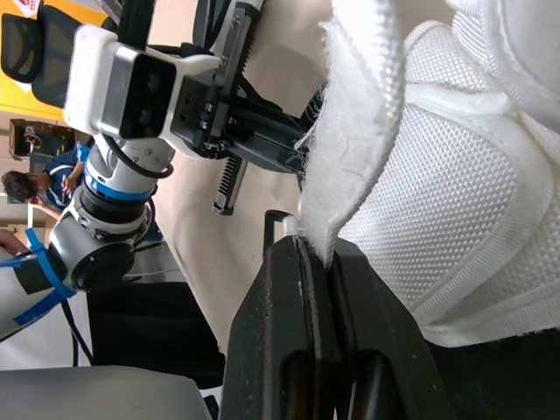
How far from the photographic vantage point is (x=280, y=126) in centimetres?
17.9

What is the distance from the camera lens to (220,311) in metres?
0.318

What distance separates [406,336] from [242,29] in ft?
0.580

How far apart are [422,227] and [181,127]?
14.2 centimetres

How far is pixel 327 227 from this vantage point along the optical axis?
7.2 cm

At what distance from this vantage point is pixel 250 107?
0.191 metres

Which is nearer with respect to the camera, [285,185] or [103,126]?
[103,126]

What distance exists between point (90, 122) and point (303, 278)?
14.5 centimetres

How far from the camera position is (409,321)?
63 millimetres

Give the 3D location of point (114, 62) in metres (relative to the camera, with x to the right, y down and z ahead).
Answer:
(-0.075, -0.068, 0.154)

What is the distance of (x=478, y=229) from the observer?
98mm

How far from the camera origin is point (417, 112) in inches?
4.69

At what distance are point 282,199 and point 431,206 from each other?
148 millimetres

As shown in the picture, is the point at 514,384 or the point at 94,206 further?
the point at 94,206

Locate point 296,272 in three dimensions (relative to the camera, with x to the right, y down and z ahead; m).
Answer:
(0.003, 0.012, 0.068)

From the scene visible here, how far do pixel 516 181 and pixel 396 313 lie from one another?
56mm

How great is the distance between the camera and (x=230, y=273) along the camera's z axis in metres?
0.307

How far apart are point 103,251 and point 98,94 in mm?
198

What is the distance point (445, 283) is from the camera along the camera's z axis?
108 mm

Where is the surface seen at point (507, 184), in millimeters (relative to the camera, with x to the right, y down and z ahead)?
(61, -8, 92)

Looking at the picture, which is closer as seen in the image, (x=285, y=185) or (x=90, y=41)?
(x=90, y=41)

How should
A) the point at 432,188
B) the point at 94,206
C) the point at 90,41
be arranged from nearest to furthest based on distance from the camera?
the point at 432,188, the point at 90,41, the point at 94,206

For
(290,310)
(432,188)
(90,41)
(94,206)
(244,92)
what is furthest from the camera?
(94,206)
